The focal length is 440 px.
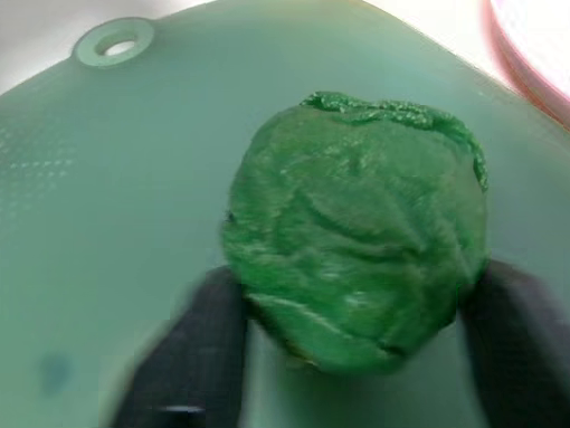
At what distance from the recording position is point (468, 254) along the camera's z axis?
79mm

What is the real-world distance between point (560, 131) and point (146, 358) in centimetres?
14.3

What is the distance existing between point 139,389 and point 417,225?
0.168 ft

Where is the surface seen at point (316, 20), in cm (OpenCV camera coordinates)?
(1.4, -8.3, 19.1)

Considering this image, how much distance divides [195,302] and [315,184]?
3.1 centimetres

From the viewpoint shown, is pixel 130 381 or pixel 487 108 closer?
pixel 130 381

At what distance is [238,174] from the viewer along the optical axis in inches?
3.43

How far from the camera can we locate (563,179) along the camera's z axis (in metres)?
0.130

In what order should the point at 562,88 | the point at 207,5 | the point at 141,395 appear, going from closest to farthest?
1. the point at 141,395
2. the point at 562,88
3. the point at 207,5

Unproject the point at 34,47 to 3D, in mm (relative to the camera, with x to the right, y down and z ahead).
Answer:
(-115, -76, 209)

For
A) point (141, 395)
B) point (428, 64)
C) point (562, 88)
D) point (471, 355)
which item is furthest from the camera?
point (428, 64)

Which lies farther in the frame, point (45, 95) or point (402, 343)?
point (45, 95)

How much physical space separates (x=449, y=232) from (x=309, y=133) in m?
0.032

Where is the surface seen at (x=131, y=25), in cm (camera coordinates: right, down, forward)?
(-7.0, -8.6, 20.6)

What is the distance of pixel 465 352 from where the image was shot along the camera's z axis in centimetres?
8.6

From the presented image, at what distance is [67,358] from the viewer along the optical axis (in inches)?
4.84

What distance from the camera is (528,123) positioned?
14.4 centimetres

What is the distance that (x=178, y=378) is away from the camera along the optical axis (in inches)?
2.51

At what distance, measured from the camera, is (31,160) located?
0.169m

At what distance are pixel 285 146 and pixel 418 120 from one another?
27mm

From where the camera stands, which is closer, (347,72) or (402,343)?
(402,343)

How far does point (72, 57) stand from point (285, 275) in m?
0.174

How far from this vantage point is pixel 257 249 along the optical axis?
0.259ft
